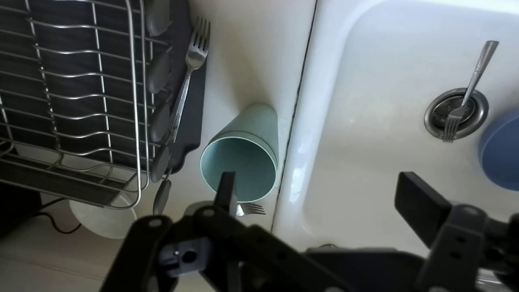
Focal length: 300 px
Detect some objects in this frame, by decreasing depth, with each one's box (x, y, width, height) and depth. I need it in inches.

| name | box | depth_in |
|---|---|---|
| silver fork | [443, 41, 56, 102] | 24.5 |
| metal sink drain | [424, 88, 65, 52] | 24.5 |
| white bowl | [69, 194, 68, 45] | 23.8 |
| blue bowl | [478, 110, 41, 81] | 23.3 |
| white sink | [273, 0, 246, 255] | 23.1 |
| silver fork | [236, 203, 30, 14] | 21.8 |
| metal dish rack | [0, 0, 171, 209] | 17.6 |
| black drying mat | [0, 0, 206, 172] | 16.6 |
| green cup | [200, 103, 79, 100] | 16.4 |
| silver fork | [168, 17, 43, 126] | 16.0 |

